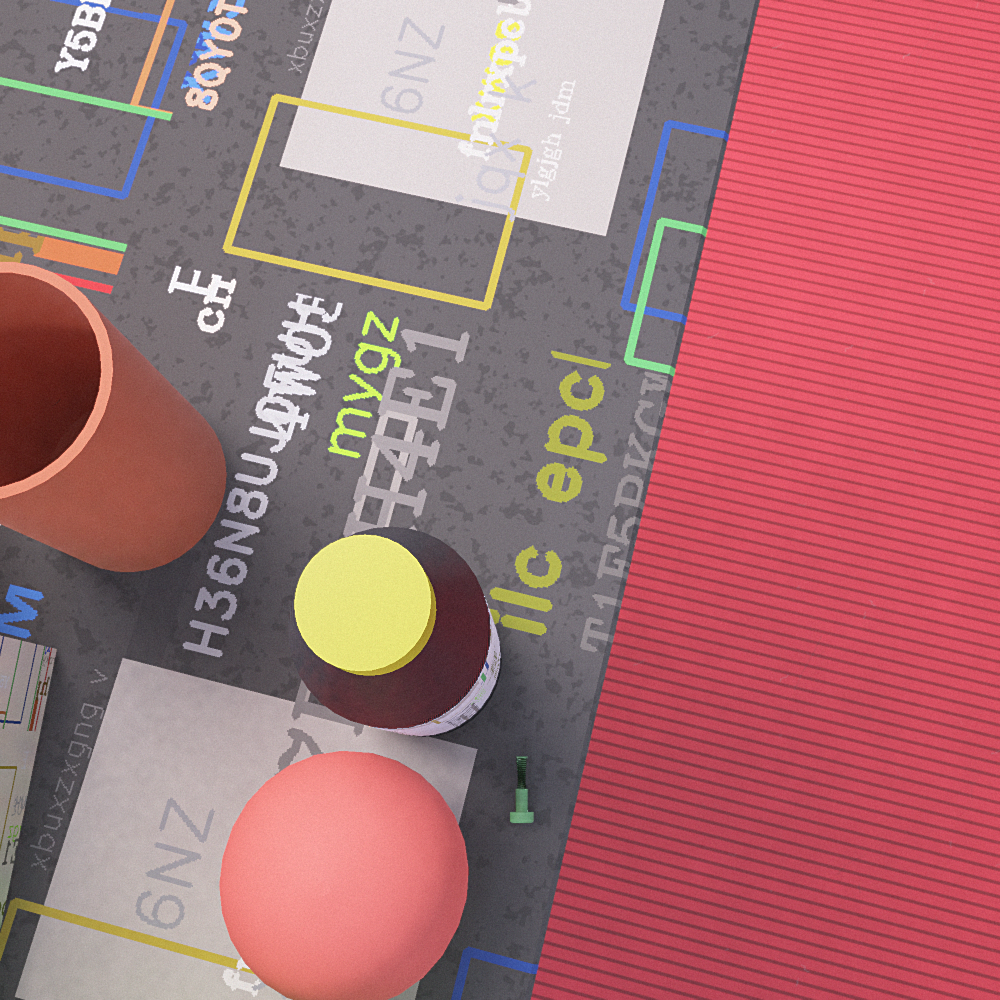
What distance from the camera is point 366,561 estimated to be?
0.840 feet

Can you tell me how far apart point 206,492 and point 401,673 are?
0.475ft

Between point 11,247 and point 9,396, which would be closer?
point 9,396

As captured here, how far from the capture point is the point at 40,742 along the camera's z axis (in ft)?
1.276

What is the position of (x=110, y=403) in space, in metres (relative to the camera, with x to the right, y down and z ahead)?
(-0.100, -0.025, 0.300)

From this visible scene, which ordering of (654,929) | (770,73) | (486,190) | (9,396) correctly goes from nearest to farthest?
(9,396), (486,190), (654,929), (770,73)

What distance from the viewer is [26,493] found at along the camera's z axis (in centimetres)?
29.5

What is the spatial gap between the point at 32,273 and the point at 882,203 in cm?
128.6

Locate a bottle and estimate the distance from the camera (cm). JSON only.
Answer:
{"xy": [395, 633], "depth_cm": 25.2}

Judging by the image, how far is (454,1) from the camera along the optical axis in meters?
0.446

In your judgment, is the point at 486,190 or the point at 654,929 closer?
the point at 486,190

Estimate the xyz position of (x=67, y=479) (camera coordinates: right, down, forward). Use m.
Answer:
(-0.112, -0.005, 0.301)

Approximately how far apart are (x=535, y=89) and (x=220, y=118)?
119 mm

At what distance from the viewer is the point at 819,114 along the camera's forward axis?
144.1cm

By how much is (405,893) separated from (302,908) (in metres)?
0.027

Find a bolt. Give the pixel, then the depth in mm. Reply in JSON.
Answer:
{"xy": [521, 796], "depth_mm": 374}

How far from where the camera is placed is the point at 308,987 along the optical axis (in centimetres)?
31.2

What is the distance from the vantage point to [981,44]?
145.4cm

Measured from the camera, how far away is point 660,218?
42.3 centimetres
